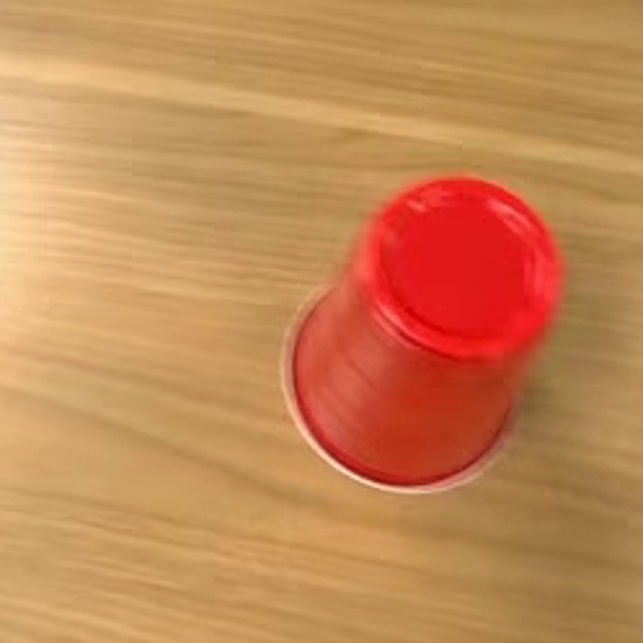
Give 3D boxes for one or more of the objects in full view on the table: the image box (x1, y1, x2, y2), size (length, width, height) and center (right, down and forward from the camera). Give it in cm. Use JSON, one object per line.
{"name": "red plastic cup", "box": [284, 178, 560, 491], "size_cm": [7.7, 7.5, 11.5], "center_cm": [3.0, 1.2, 36.8]}

